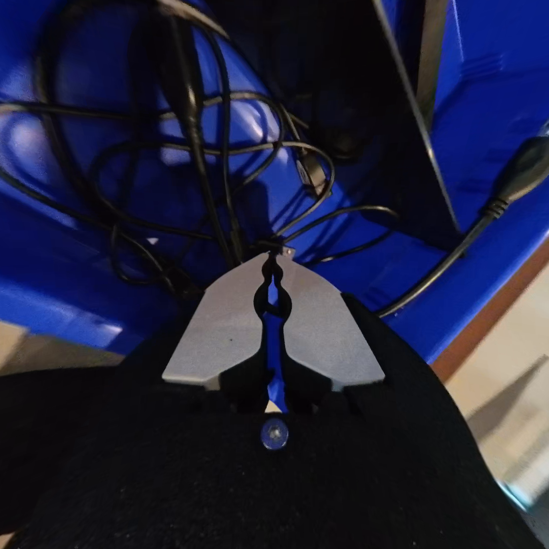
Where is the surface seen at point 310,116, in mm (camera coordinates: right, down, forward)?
(18, -81, 118)

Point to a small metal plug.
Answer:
(287, 252)

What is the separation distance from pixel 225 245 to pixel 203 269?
35mm

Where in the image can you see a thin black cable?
[326, 216]

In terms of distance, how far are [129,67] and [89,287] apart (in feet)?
0.319

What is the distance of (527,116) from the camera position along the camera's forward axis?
5.64 inches

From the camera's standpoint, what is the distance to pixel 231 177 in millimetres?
136

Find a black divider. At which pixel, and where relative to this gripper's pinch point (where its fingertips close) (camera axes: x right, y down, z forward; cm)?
(416,119), offset (4.7, -4.1, -6.7)

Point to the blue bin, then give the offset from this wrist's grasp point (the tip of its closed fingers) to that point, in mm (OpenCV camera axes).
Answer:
(490,89), offset (154, -122, 21)

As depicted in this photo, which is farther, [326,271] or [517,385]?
[517,385]

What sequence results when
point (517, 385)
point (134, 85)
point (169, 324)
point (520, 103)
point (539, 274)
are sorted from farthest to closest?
1. point (517, 385)
2. point (539, 274)
3. point (520, 103)
4. point (134, 85)
5. point (169, 324)

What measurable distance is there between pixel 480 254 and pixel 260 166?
131mm

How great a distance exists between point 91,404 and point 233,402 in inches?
5.00

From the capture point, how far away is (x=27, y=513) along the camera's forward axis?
0.152m

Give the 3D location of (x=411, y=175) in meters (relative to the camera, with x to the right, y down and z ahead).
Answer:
(0.061, -0.044, 0.102)

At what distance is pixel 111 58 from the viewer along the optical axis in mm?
97

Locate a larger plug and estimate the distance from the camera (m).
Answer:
(528,169), 0.100 m

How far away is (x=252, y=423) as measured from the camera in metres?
0.050

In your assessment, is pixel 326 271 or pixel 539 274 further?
pixel 539 274

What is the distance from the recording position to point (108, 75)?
0.324 ft

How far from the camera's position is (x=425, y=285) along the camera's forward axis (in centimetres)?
12.3

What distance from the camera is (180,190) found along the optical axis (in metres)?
0.128
